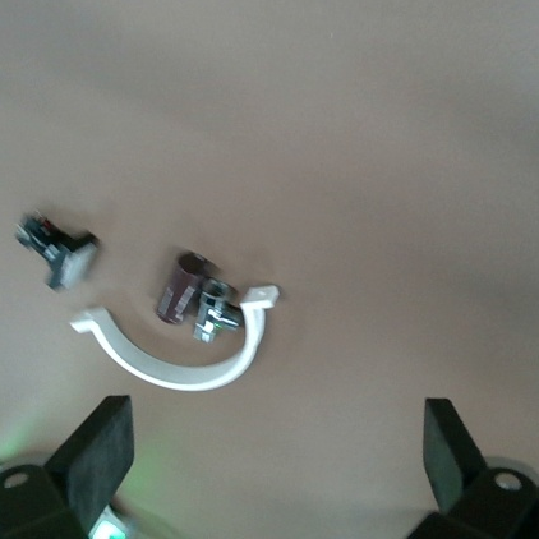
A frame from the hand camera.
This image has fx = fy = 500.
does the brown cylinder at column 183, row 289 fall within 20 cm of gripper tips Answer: nope
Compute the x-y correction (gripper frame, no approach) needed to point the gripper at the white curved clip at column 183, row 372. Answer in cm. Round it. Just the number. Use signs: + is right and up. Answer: (-11, -10)
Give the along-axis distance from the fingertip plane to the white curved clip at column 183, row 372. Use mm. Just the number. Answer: 314
